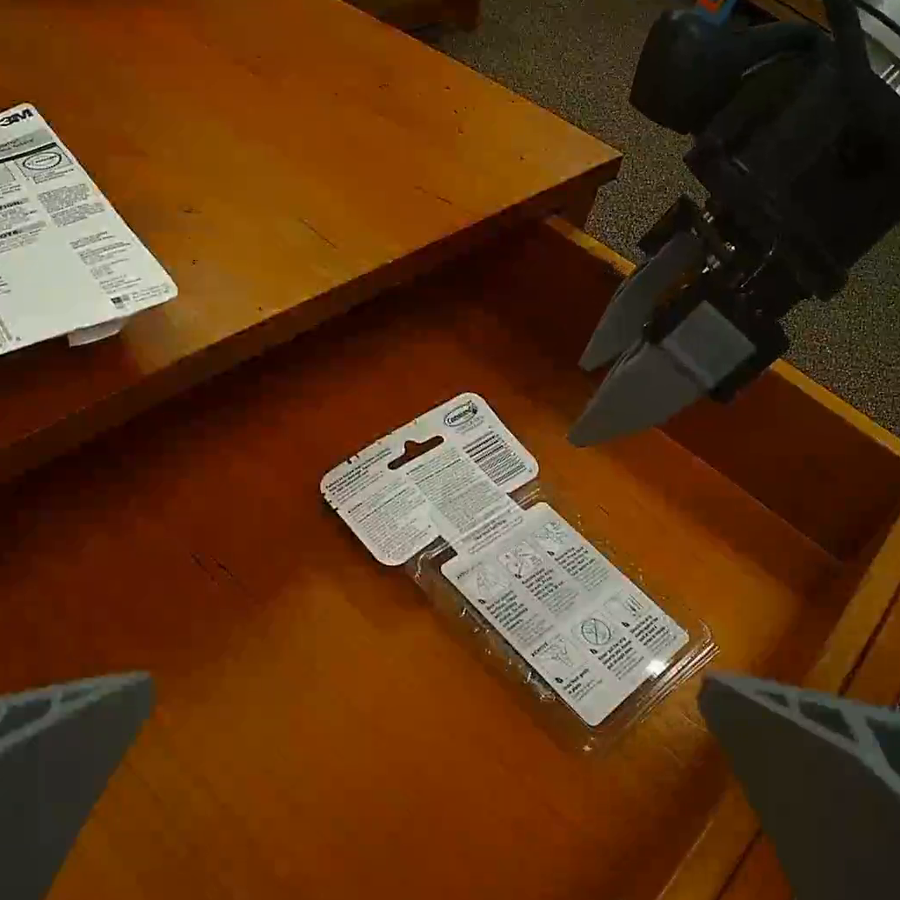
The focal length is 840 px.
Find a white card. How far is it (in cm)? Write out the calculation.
Pixel: (539, 583)
Endpoints: (496, 535), (642, 684)
Apparent size = sqrt((642 - 496)^2 + (684 - 535)^2) = 209 px
Actual size: about 8.9 cm
Depth = focal length * actual size / apparent size = 840 * 8.9 / 209 = 35.8 cm
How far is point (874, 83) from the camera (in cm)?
25.9
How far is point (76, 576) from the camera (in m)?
0.359
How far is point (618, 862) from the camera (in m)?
0.321
